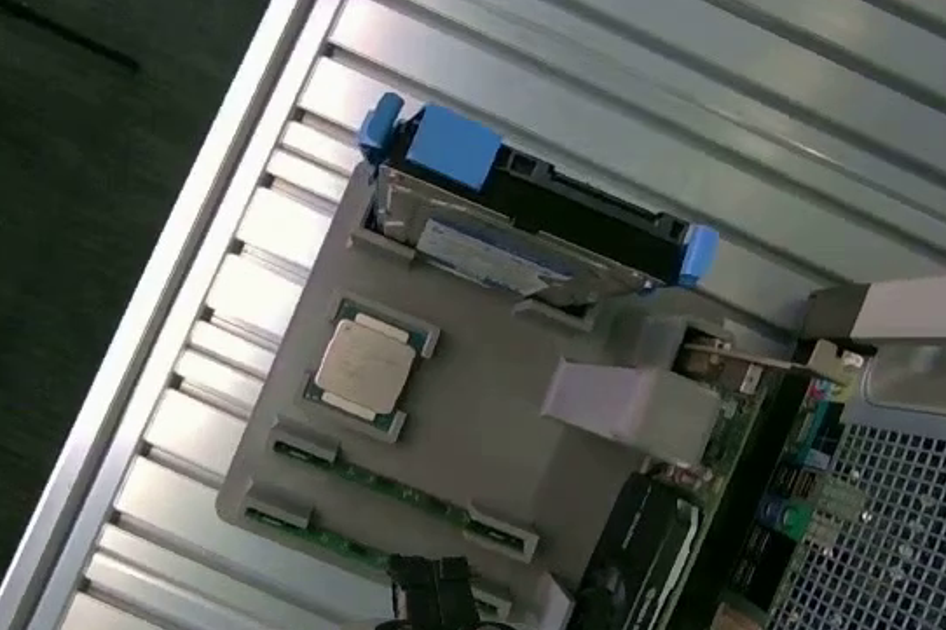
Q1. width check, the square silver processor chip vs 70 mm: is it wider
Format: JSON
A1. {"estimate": false}

